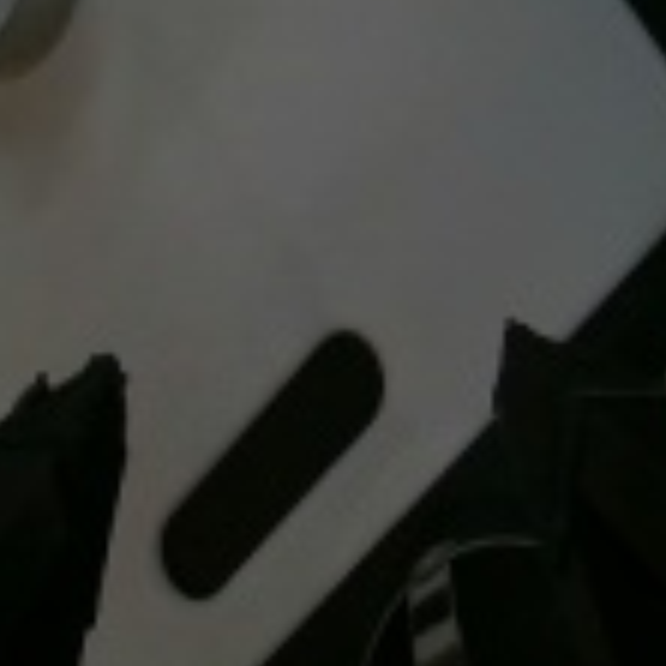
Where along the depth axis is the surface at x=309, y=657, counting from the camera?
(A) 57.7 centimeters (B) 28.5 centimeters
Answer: (B)
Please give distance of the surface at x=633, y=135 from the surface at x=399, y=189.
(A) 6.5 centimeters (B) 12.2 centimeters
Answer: (A)
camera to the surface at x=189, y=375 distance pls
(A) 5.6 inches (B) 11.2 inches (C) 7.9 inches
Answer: (B)
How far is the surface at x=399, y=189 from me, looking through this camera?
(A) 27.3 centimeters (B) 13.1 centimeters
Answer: (A)
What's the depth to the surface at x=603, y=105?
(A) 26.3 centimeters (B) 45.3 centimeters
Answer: (A)
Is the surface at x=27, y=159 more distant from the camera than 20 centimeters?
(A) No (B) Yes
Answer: (B)
